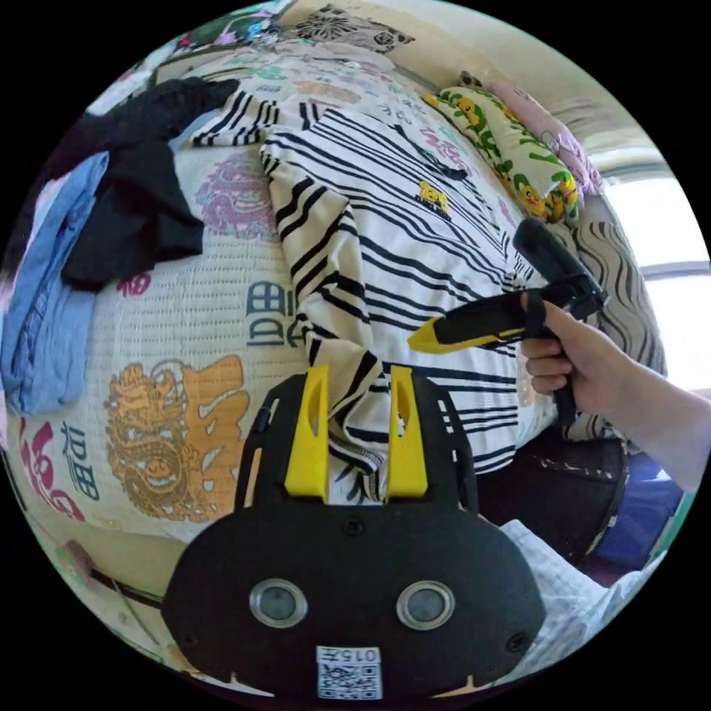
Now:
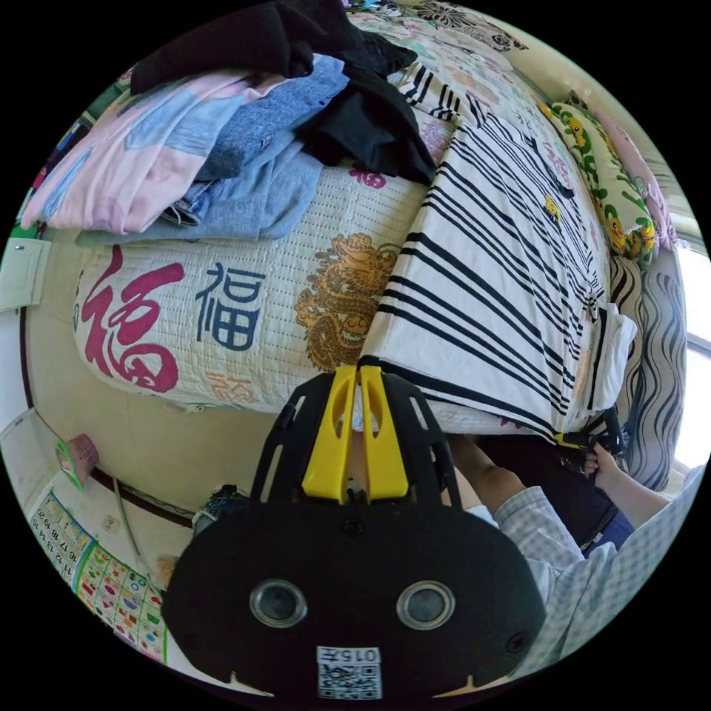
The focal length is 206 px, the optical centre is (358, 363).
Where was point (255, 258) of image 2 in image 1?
[75, 416]
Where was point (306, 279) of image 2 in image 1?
[105, 432]
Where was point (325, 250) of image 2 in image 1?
[107, 398]
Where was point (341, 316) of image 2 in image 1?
[140, 465]
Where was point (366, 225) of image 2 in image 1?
[134, 350]
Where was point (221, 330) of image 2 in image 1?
[82, 483]
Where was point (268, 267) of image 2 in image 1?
[83, 424]
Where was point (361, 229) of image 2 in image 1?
[130, 358]
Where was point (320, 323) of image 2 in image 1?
[127, 474]
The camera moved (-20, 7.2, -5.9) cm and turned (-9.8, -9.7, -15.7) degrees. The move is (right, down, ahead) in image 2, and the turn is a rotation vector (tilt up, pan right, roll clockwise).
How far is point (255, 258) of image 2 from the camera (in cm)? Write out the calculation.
Same point in image 1: (75, 416)
Lens distortion: too large to triangulate
Estimated depth: about 19.9 cm
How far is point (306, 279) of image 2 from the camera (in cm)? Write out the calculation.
Same point in image 1: (105, 432)
Lens distortion: too large to triangulate
Estimated depth: about 21.6 cm
